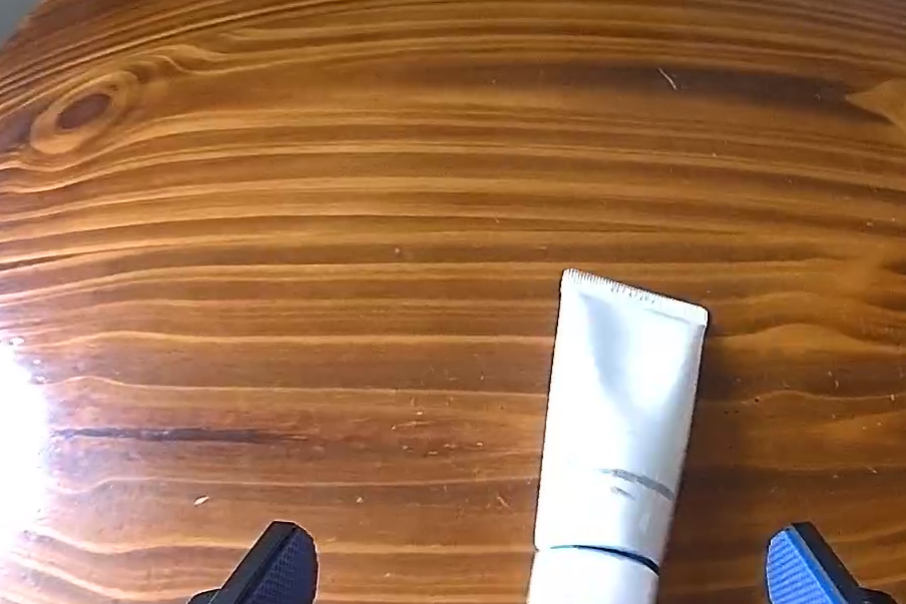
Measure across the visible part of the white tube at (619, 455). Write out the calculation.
Actual size ≈ 3.5 cm
Edge pixels: (544, 443), (681, 465)
Size in pixels = √((681 - 544)² + (465 - 443)²) = 139 px
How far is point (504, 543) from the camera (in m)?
0.162
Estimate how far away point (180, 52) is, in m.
0.256
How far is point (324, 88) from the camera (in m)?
0.237
